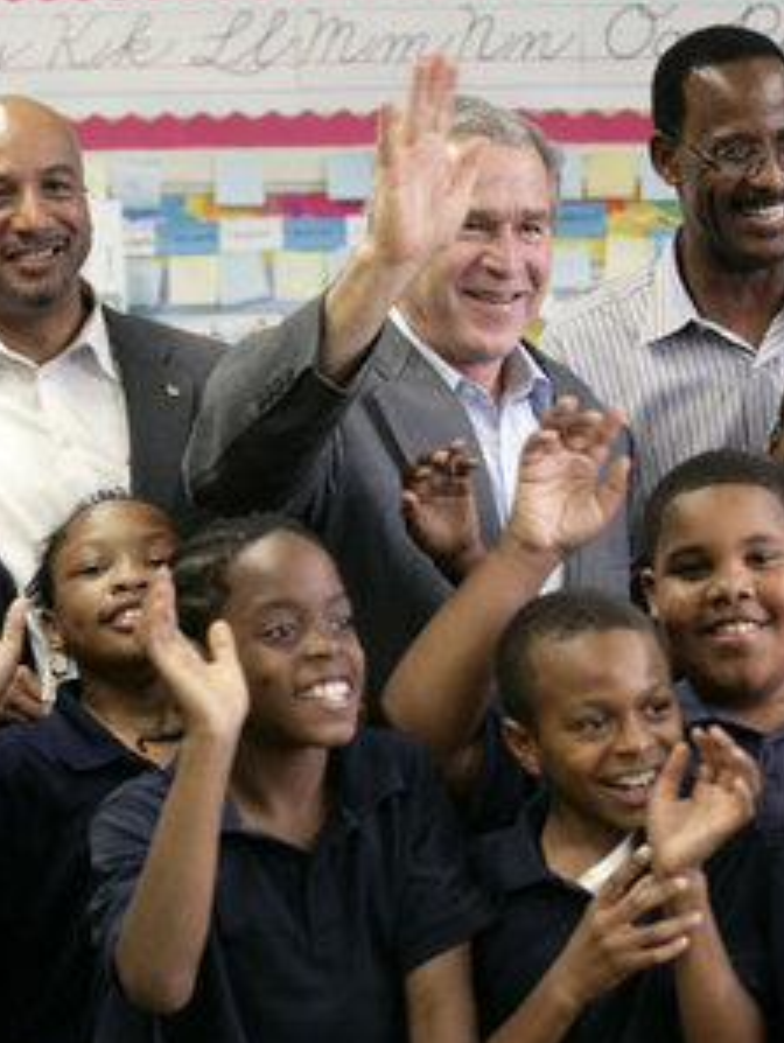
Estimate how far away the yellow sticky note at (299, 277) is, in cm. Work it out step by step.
Edge pixels: (271, 270), (334, 270)
Physical span: about 16.7 cm
Span in the image = 334 - 271 = 63 px
Focal length: about 1860 px
Distance from the camera = focal length * physical span / span in the image = 1860 * 16.7 / 63 = 493.0 cm
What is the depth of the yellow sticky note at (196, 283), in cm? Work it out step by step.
Edge pixels: (166, 280), (219, 280)
Physical span: about 13.8 cm
Span in the image = 219 - 166 = 53 px
Distance from the camera = focal length * physical span / span in the image = 1860 * 13.8 / 53 = 484.3 cm
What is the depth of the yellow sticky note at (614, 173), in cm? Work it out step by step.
Edge pixels: (583, 174), (639, 174)
Physical span: about 14.3 cm
Span in the image = 639 - 583 = 56 px
Distance from the camera = focal length * physical span / span in the image = 1860 * 14.3 / 56 = 475.0 cm
